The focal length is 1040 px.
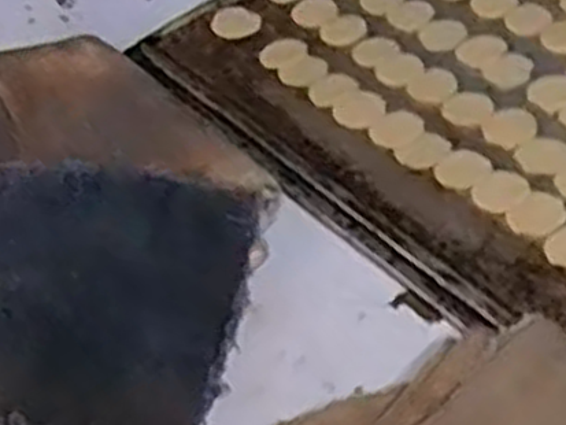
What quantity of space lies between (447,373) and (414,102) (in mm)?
232

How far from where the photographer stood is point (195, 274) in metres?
0.572

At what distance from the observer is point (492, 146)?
2.040ft

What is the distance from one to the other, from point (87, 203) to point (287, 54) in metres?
0.182

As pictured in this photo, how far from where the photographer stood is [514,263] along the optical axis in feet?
1.807

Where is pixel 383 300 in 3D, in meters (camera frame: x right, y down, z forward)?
(0.054, 0.047, 0.555)

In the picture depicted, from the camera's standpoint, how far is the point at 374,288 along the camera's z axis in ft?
1.833

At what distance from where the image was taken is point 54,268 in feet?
1.898

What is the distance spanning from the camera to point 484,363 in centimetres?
47.4

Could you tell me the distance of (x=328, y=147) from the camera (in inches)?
25.29

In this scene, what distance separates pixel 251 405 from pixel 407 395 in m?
0.084

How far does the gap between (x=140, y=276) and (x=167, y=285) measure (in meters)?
0.016

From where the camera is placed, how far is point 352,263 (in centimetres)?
57.0

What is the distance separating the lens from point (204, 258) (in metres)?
0.579

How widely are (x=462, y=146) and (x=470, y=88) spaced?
0.178ft

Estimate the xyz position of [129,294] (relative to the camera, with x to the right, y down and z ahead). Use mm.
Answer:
(-80, 44, 564)

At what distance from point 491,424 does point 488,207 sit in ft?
0.540

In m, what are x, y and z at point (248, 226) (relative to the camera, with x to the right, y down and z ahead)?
(-0.018, 0.008, 0.595)
